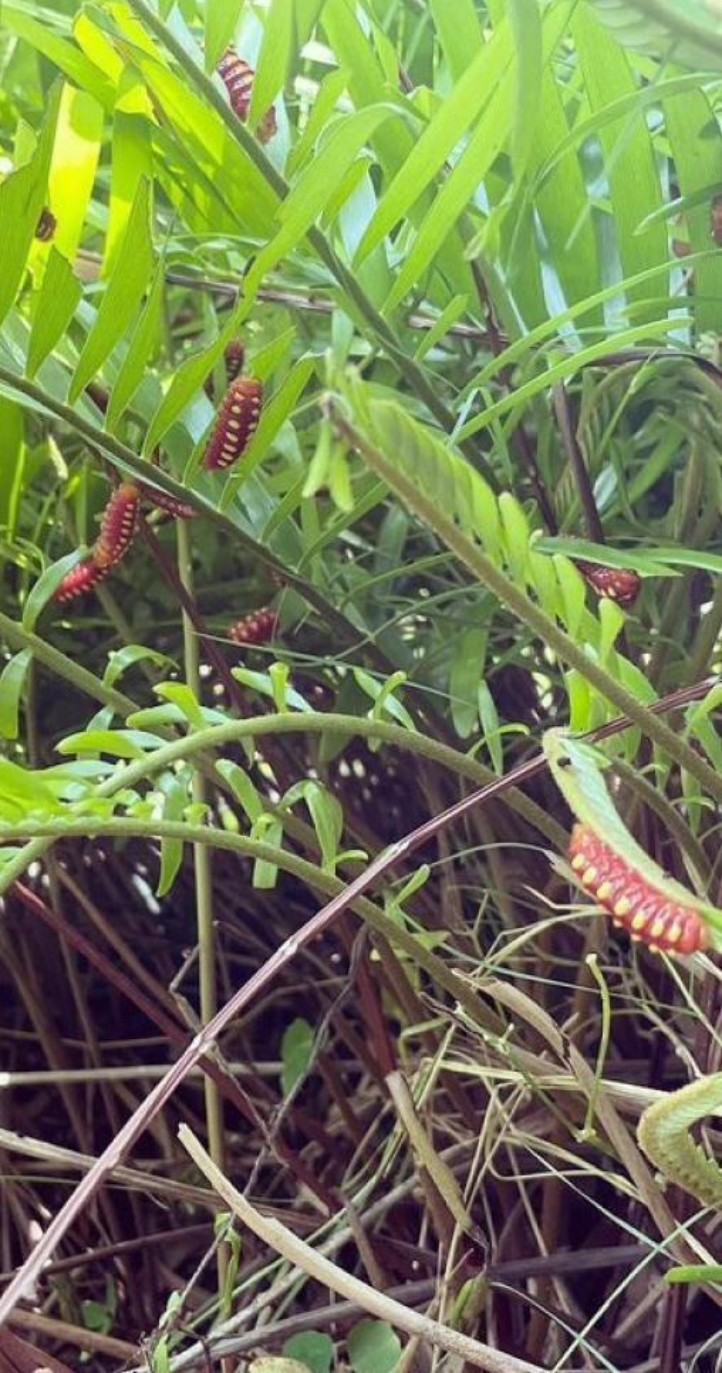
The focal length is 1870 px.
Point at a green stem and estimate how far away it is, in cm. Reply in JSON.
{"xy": [205, 890], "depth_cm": 59.7}
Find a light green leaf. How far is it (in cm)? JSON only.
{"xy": [438, 140], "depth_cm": 48.0}
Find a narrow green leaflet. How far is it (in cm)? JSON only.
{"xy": [623, 151], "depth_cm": 52.0}
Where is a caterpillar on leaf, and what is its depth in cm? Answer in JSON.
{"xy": [233, 422], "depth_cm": 51.4}
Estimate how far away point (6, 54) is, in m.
0.629
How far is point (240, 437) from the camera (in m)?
0.518
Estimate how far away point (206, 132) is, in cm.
53.2
